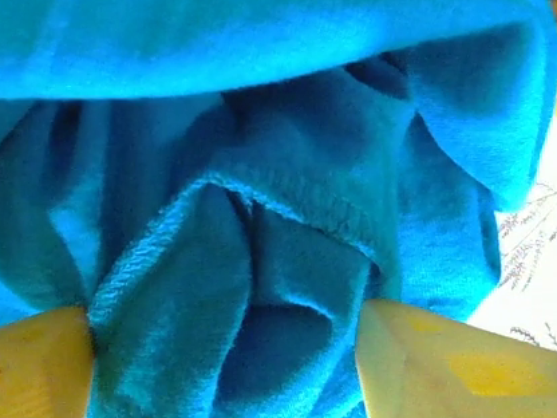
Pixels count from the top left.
Please report the left/right offset of the blue cloth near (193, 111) from the gripper.
left: 6 millimetres
distance from camera to the blue cloth?
[1] 480 millimetres [2] 219 millimetres [3] 1053 millimetres [4] 100 millimetres
4
wrist view, how much up or down to line the jaws with the blue cloth?
[1] up: 33 millimetres [2] down: 33 millimetres
1
